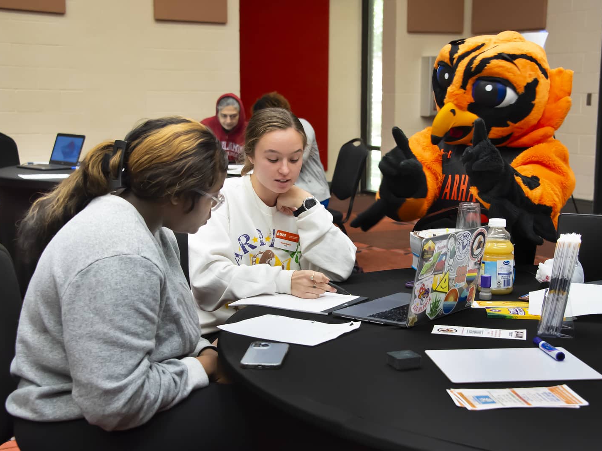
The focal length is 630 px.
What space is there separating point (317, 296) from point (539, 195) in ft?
3.62

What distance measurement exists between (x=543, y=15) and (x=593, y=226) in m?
4.87

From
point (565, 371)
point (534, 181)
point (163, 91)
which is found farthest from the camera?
point (163, 91)

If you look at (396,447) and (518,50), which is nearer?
(396,447)

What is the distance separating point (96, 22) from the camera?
549cm

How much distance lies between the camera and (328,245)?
1957 mm

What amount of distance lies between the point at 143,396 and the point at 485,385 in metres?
0.62

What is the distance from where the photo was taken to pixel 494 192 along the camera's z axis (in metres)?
2.22

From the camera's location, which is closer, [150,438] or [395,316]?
[150,438]

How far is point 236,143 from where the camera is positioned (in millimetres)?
4897

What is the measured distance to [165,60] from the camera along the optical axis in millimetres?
5758

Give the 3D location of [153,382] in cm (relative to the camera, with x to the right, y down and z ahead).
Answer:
(-28, 30, 118)

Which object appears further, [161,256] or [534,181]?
[534,181]

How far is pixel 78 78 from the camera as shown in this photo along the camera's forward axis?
5.53 metres

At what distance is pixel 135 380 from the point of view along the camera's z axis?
3.67 ft

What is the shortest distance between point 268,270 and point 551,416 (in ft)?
3.04

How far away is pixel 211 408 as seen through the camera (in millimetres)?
1282

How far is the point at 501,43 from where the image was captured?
2664 millimetres

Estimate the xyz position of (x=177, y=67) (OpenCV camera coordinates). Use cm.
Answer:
(-115, -146, 581)

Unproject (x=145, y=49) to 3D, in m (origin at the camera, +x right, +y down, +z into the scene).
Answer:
(-1.41, -1.60, 5.68)

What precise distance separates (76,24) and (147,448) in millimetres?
5042

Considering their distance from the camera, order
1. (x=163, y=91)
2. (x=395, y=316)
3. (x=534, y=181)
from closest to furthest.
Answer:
(x=395, y=316) → (x=534, y=181) → (x=163, y=91)

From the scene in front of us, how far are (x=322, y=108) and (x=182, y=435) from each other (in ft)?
21.3
